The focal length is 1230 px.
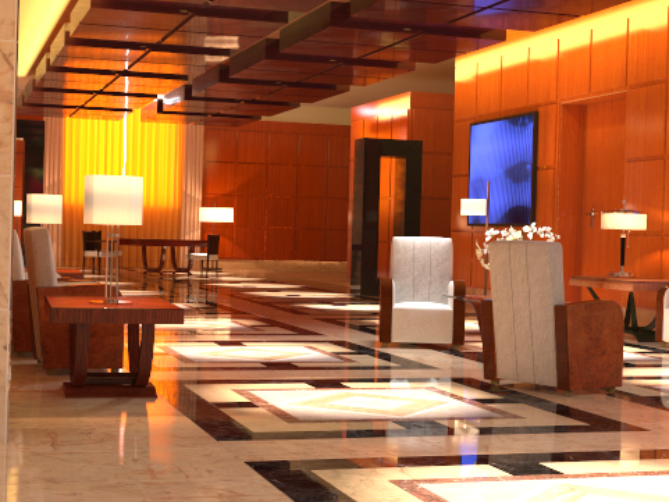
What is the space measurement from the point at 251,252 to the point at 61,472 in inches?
1021

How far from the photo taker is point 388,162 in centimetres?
2265

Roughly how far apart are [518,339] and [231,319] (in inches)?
240

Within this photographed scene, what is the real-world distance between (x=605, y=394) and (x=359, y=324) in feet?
18.3

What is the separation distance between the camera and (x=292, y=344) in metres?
10.7

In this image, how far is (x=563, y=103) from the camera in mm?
15035

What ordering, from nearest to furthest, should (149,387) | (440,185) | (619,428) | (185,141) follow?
1. (619,428)
2. (149,387)
3. (440,185)
4. (185,141)

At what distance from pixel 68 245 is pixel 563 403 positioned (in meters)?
23.3

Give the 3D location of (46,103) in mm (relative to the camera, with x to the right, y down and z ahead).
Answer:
(-5463, -2797, 23331)

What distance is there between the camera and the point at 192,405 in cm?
684

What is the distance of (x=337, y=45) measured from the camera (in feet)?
49.5

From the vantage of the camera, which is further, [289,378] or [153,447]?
[289,378]

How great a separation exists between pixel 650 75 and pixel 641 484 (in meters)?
8.88

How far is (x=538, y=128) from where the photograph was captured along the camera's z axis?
15.5 meters

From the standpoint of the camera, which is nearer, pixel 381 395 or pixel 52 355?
pixel 381 395

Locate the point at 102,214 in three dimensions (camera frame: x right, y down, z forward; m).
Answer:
(-1.32, -0.21, 6.98)

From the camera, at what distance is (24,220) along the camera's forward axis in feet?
58.6

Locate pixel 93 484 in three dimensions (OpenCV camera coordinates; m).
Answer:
(-0.91, 0.88, 4.66)

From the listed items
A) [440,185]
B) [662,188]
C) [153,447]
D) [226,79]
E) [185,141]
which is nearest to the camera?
[153,447]

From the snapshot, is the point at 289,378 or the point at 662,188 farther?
the point at 662,188

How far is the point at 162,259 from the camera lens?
25036 mm

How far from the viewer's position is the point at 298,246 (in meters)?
31.2

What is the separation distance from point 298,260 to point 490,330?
23204 mm
